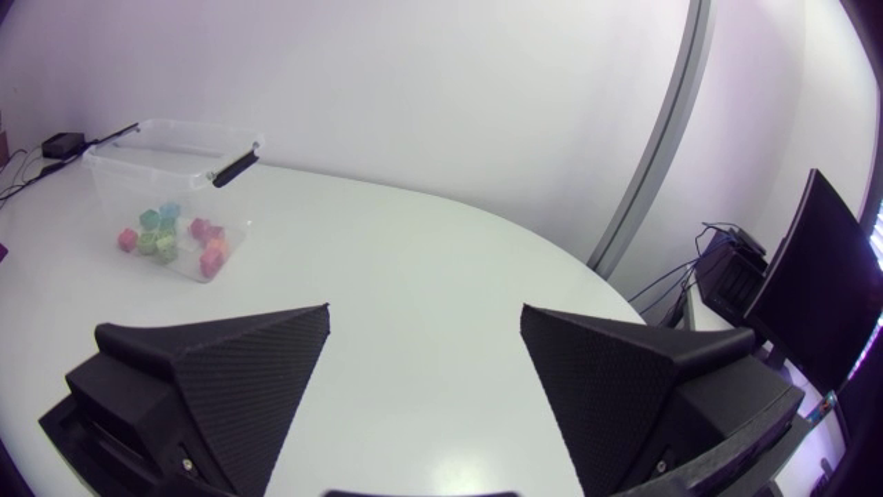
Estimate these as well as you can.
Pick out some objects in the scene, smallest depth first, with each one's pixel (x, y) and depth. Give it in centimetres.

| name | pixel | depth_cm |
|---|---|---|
| blue cube | [169, 210] | 28.9 |
| red cube | [199, 228] | 31.7 |
| green cube | [166, 246] | 33.1 |
| red cube | [211, 261] | 36.6 |

